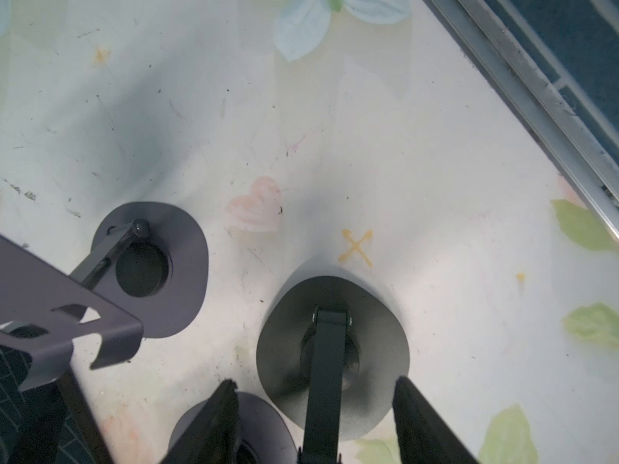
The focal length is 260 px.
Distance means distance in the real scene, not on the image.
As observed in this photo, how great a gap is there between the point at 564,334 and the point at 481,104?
0.442 feet

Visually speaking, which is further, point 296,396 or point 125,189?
point 125,189

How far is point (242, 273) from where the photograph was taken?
167 mm

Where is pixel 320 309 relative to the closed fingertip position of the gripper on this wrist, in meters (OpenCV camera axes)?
(0.006, -0.014, 0.049)

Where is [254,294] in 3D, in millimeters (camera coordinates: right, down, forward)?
(-35, 38, 165)

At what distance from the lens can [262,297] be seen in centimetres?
16.5

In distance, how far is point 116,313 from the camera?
0.369 ft

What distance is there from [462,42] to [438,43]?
15 mm

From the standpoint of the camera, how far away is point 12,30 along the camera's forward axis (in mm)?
193

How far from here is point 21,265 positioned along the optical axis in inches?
3.38

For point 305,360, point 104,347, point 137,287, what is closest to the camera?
point 104,347

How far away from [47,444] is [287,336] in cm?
17.4

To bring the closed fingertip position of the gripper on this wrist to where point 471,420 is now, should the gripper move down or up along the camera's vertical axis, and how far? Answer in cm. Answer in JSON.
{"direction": "down", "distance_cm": 5.0}

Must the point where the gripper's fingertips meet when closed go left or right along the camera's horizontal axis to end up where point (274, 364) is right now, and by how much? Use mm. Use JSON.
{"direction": "left", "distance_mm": 21}

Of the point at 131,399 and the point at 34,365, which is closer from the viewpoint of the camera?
the point at 34,365

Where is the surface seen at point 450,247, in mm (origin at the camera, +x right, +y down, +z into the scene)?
(84, 9, 156)

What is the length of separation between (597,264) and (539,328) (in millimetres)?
47

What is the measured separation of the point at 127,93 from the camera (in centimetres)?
18.2

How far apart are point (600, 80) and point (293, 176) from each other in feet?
0.69

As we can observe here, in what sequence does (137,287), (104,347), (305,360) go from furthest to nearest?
(137,287) > (305,360) > (104,347)

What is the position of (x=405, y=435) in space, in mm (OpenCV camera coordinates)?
(30, 59, 78)

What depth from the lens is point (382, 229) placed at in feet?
0.53

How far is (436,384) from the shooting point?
15.2 cm

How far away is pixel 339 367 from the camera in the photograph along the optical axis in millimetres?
120

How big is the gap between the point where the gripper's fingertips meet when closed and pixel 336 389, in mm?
29

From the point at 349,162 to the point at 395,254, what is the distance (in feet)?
0.20

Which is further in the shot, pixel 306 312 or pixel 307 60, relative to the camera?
pixel 307 60
